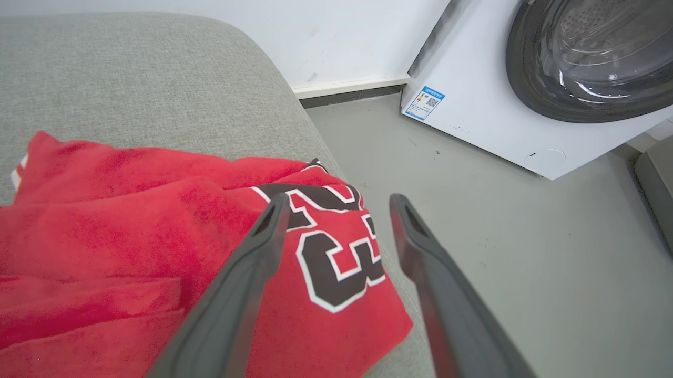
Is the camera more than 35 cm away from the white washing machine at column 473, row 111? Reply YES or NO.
YES
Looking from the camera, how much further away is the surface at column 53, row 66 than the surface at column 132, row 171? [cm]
5
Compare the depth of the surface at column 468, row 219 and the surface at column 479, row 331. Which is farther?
surface at column 468, row 219
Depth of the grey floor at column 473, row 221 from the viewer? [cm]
72
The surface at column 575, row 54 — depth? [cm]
57
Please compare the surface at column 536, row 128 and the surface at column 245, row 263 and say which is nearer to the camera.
surface at column 245, row 263
